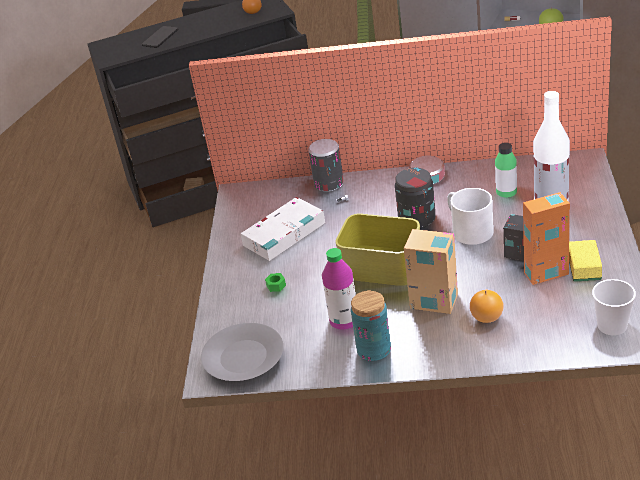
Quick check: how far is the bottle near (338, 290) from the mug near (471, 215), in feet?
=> 1.2 ft
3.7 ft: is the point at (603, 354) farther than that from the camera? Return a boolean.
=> true
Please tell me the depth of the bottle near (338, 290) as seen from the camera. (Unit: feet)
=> 7.0 ft
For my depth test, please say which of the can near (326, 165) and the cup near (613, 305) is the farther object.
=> the can
